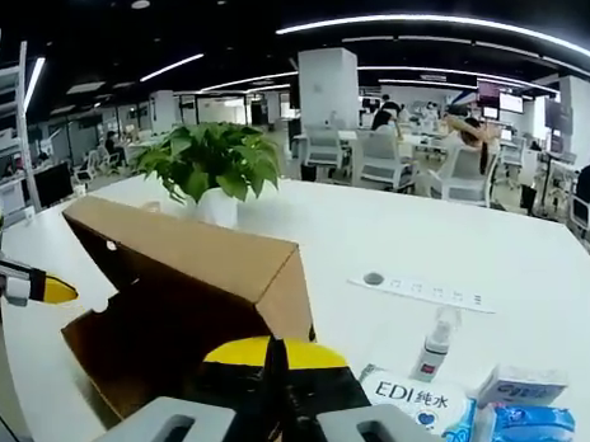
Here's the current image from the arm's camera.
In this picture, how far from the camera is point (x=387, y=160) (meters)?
2.544 meters

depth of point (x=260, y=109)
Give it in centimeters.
545.4 centimeters

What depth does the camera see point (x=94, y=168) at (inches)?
165.1 inches

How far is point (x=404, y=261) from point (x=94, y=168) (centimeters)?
568.2 centimeters

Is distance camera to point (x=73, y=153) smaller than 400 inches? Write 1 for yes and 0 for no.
1

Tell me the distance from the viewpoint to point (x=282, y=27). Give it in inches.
137.6 inches

